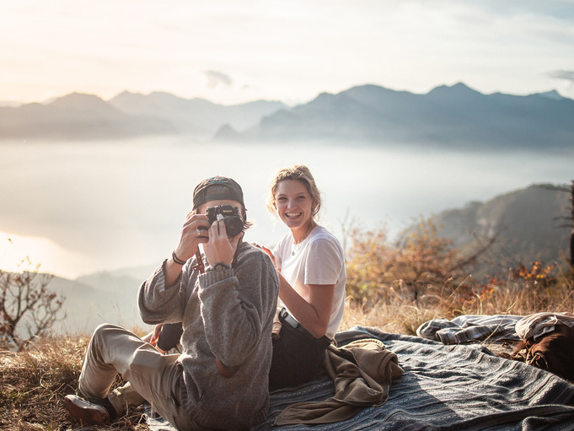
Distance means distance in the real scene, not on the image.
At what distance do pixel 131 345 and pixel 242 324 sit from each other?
35.3 inches

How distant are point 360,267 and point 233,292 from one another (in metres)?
14.6

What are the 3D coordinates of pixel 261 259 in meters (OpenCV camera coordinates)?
(-0.12, 0.21, 2.43)

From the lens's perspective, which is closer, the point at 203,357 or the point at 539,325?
the point at 203,357

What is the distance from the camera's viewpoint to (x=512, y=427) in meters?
2.87

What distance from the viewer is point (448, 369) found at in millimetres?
3639

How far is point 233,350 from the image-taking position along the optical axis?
223 cm

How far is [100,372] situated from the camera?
2933 mm

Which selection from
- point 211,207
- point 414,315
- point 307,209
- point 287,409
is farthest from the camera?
point 414,315

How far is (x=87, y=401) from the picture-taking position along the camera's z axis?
3.06m

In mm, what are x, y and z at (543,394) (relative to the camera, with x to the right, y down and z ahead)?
(1560, 1089, 3112)

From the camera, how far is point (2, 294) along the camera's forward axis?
6.70 metres

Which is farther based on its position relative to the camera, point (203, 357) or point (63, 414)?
point (63, 414)

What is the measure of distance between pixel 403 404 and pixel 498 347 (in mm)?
1559

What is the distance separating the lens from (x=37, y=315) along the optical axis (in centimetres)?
701

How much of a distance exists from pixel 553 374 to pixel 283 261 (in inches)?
74.8

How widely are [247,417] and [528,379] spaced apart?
6.32ft

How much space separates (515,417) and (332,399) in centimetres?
105

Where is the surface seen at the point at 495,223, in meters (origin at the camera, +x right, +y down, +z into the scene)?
(28.98, 1.07, 71.06)

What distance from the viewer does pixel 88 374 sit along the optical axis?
9.82ft

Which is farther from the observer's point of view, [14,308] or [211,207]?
[14,308]

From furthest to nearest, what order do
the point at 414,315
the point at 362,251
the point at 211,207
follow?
the point at 362,251 → the point at 414,315 → the point at 211,207

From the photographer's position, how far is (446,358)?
3.84m
